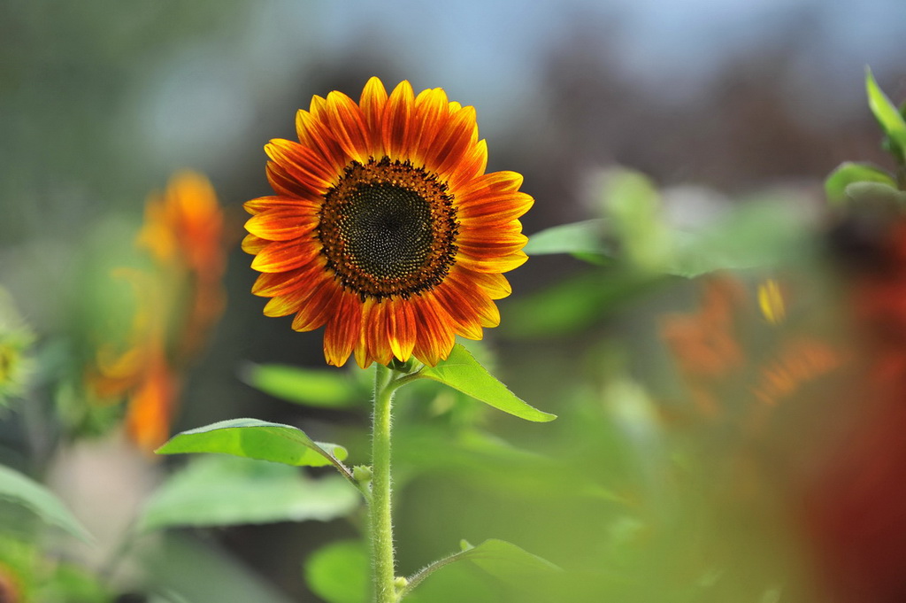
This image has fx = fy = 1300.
The image puts pixel x=714, y=497 at a depth of 49 centimeters.
The image puts the orange petal seen at x=374, y=114 at a depth of 54 centimeters.
From where the picture was taken, the orange sunflower seen at x=387, y=227 is about 56 centimeters away.
Along the camera's viewing axis, the pollen ring seen at x=387, y=229 is 56 centimeters out.
The distance from the orange petal seen at x=374, y=114 to the orange sunflower seen at x=387, y=227 is 5 centimeters.
Pixel x=851, y=235 has a depth from the camera of 54 centimeters.
The image puts pixel x=863, y=228 at a depth of 54 centimeters.
The image puts pixel x=456, y=344 at a depth of 53 centimeters.
